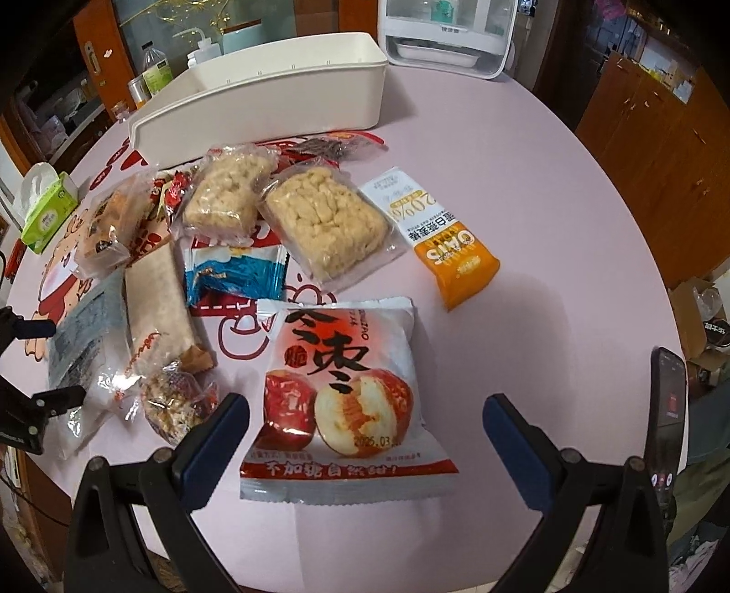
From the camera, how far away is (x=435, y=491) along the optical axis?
0.100 metres

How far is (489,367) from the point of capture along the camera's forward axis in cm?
16.2

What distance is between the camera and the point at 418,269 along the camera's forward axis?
0.619 feet

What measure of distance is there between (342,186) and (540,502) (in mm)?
210

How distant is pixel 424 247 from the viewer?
0.174 metres

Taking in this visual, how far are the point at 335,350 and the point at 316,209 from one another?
0.332ft

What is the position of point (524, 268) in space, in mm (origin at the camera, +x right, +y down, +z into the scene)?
(124, -35, 191)

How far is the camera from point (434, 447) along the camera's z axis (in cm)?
10.7

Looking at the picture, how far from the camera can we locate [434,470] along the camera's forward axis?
100mm

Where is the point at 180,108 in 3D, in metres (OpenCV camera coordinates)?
(-0.192, -0.212, 0.180)

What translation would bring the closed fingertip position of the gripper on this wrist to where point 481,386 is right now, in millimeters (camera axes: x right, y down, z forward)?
(70, 8, 28)

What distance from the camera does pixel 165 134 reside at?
0.202 metres

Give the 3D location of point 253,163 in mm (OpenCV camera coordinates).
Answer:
(-87, -118, 182)

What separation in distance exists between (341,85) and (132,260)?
26.1cm

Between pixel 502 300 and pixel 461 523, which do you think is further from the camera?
pixel 502 300

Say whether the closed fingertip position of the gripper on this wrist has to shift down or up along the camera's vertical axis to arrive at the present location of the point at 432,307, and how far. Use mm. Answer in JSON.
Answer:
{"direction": "up", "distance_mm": 41}

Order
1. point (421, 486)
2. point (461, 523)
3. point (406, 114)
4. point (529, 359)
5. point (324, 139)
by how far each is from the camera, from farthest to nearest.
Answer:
1. point (406, 114)
2. point (324, 139)
3. point (529, 359)
4. point (461, 523)
5. point (421, 486)

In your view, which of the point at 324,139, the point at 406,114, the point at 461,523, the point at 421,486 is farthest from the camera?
the point at 406,114

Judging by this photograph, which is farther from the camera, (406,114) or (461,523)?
(406,114)

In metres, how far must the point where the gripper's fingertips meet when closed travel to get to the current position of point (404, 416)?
0.025

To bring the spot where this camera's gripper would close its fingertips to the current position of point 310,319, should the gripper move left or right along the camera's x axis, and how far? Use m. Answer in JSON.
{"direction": "left", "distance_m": 0.027}

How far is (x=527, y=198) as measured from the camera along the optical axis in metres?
0.224

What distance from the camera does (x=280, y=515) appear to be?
0.412 feet

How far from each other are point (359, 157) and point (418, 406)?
228 mm

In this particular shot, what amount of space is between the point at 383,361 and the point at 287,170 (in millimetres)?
162

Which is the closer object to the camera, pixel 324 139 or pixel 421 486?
pixel 421 486

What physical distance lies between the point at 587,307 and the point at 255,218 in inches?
10.97
